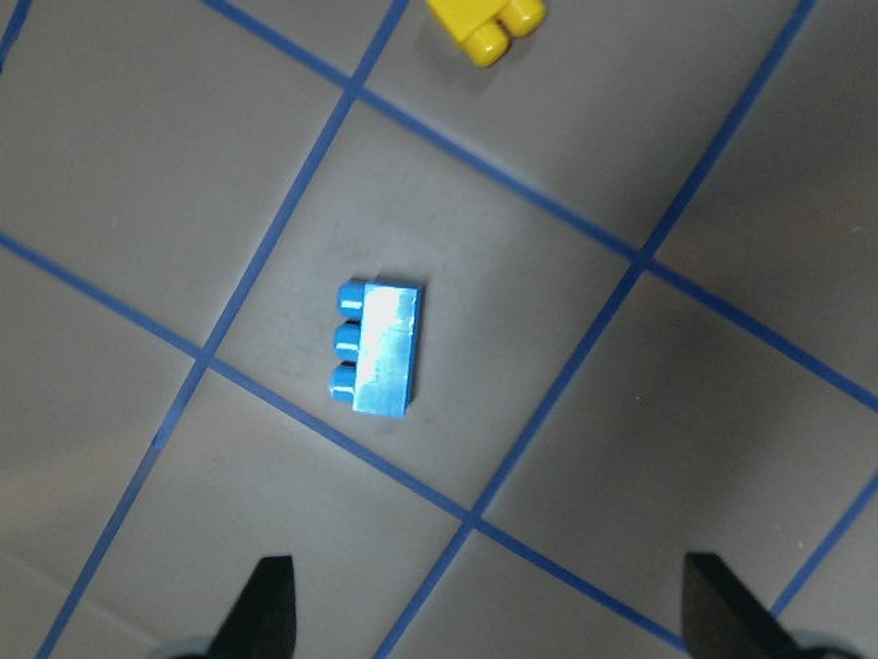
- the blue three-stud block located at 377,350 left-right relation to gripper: Left
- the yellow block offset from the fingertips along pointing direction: 284 mm
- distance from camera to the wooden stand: Can't see any wooden stand
